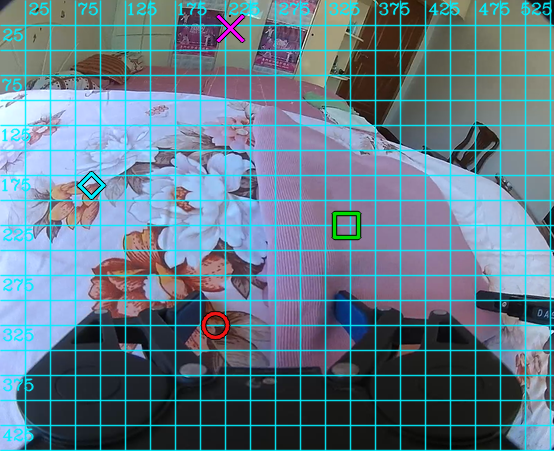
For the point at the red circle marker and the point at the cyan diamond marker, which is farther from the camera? the point at the cyan diamond marker
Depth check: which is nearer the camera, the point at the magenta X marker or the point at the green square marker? the point at the green square marker
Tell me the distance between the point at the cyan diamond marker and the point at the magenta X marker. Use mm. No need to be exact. roughly 2230mm
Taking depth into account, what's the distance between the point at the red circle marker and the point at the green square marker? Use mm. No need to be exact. roughly 111mm
